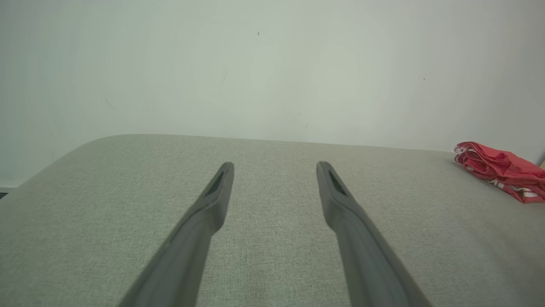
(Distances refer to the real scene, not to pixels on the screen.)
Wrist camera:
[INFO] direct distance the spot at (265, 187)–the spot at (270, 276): 12.5cm
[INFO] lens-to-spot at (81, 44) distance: 50.4cm
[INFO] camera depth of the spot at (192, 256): 6.3cm
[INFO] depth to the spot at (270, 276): 19.5cm
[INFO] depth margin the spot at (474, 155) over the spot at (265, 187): 14.7cm
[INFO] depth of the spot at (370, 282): 5.5cm
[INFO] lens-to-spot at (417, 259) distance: 22.8cm
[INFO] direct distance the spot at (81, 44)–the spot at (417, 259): 79.8cm
